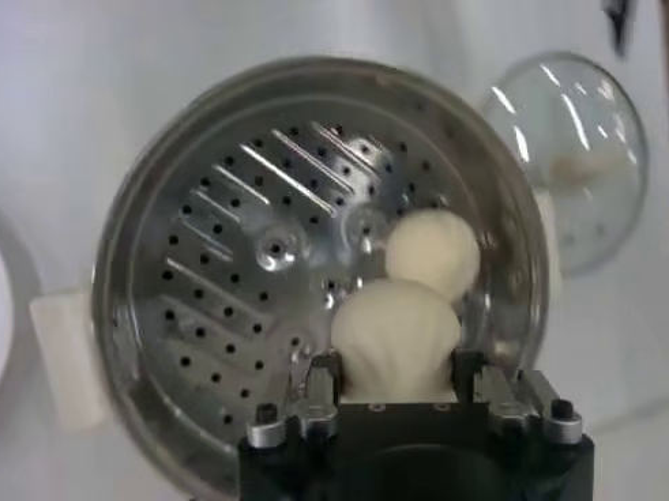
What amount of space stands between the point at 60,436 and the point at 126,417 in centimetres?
24.8

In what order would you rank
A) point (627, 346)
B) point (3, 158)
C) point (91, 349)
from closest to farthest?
point (91, 349) < point (3, 158) < point (627, 346)

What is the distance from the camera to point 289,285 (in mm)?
345

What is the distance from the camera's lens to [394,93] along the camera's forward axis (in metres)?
0.32

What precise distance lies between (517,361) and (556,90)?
0.41 metres

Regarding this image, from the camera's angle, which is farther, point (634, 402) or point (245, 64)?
point (634, 402)

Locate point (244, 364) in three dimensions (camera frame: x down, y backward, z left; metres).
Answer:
(0.085, -0.341, 0.066)

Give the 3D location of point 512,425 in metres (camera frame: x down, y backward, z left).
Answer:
(0.057, -0.141, -0.058)

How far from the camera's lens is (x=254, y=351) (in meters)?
0.34

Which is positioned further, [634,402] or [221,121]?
[634,402]

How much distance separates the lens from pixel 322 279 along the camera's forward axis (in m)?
0.35

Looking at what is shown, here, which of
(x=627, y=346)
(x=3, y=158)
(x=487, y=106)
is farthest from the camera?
(x=627, y=346)

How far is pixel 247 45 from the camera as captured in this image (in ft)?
1.57

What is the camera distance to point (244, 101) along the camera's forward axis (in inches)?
12.66

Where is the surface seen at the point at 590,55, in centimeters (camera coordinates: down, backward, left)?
(-27.1, -58.9, -35.4)

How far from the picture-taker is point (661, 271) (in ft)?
2.03

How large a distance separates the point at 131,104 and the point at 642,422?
2.479 ft

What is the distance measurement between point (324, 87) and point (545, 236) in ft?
0.63

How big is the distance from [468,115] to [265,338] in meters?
0.22

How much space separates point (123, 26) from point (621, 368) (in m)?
0.75

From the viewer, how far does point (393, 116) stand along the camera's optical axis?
35.4 centimetres

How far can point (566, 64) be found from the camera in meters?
0.58

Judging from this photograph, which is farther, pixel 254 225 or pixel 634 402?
pixel 634 402
